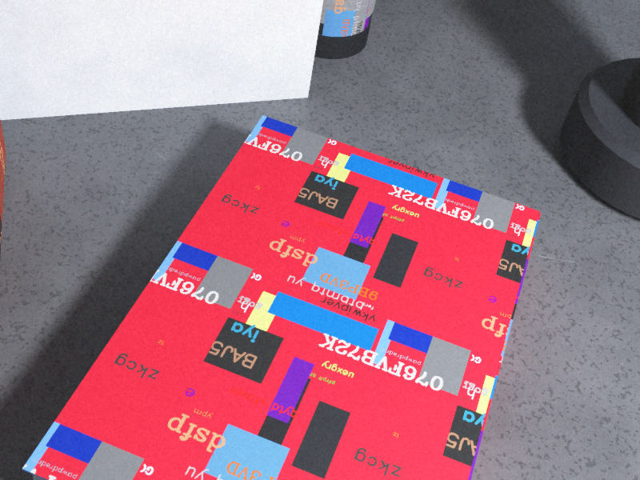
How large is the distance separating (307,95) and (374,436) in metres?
0.220

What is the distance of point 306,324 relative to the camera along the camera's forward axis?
32.1 cm

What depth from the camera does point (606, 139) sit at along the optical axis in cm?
41.6

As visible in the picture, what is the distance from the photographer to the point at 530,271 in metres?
0.395

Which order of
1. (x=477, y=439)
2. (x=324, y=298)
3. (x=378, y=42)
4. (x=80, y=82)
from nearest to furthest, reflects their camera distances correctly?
1. (x=477, y=439)
2. (x=324, y=298)
3. (x=80, y=82)
4. (x=378, y=42)

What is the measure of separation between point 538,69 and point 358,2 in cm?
12.0

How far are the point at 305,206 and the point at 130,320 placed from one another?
0.091 m

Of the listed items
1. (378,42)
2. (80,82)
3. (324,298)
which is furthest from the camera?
(378,42)

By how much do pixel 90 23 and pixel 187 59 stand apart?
50mm

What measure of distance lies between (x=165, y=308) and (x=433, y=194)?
13.1 cm

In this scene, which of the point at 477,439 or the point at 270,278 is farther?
the point at 270,278

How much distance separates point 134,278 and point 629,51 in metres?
0.345

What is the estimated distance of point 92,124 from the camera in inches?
16.59

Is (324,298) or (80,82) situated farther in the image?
(80,82)

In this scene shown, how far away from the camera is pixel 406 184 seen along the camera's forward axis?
0.380m

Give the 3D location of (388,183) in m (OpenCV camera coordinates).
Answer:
(0.030, -0.025, 0.379)

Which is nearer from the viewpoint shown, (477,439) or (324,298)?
(477,439)

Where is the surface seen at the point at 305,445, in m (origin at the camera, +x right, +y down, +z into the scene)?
(-0.005, 0.068, 0.287)

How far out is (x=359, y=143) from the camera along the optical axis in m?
0.439

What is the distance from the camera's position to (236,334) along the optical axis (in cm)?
31.4

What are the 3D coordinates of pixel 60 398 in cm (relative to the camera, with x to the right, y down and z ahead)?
(-9.6, 5.9, 31.9)

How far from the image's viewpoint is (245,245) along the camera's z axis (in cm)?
34.3

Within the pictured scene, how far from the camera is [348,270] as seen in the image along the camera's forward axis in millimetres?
342
